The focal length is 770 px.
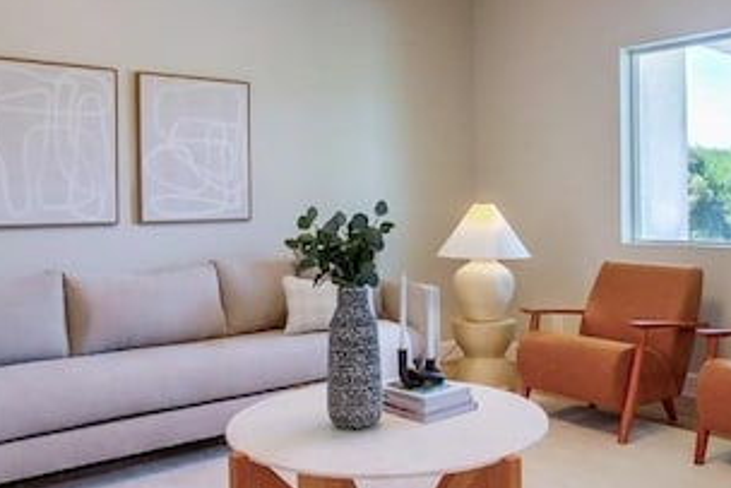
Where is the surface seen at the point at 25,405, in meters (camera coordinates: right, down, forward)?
(-1.25, 0.59, 3.07)

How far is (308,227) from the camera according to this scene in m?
2.41

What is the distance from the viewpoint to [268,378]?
3688 mm

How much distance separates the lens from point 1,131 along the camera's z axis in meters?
3.77

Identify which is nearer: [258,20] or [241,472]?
[241,472]

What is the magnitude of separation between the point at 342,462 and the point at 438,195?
3.51m

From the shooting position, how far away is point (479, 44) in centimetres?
546

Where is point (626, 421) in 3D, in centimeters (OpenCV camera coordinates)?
(120, 81, 347)

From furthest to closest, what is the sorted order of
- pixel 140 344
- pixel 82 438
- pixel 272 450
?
pixel 140 344 → pixel 82 438 → pixel 272 450

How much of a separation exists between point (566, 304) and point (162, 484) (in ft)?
9.08

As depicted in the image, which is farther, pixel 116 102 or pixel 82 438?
pixel 116 102

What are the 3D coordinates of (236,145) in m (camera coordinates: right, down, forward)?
(-0.71, -0.57, 4.47)

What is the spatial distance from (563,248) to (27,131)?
3165 millimetres

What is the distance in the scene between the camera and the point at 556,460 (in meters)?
3.29

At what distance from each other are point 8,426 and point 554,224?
332 centimetres

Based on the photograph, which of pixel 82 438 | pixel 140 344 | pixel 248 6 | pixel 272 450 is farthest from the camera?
pixel 248 6

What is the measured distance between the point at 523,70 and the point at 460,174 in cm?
86

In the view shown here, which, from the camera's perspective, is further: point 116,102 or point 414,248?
point 414,248

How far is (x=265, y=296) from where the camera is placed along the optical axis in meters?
4.23

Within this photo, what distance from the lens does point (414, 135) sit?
5.24 meters

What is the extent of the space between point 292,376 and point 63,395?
1.02 meters

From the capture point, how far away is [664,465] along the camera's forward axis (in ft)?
10.5

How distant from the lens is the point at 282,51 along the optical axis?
15.2 ft
